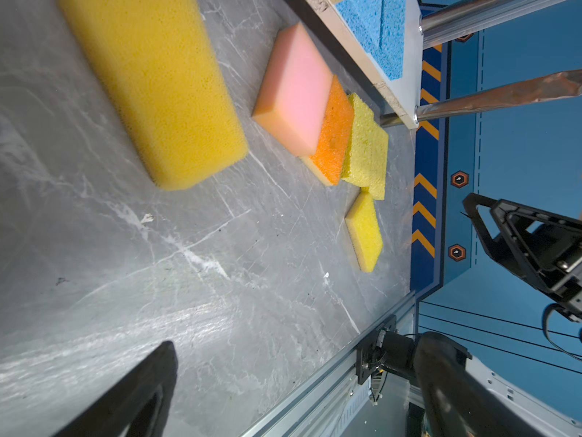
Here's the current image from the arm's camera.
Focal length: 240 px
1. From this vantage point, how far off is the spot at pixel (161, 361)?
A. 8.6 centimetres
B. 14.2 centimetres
A
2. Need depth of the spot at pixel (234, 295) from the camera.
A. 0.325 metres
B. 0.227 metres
B
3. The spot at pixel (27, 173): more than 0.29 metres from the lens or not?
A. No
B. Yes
A
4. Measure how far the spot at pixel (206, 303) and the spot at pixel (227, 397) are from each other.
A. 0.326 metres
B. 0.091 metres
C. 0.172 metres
B
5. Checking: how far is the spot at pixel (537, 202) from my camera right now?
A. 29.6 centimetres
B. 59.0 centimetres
B
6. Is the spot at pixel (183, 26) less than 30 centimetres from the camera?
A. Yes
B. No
A
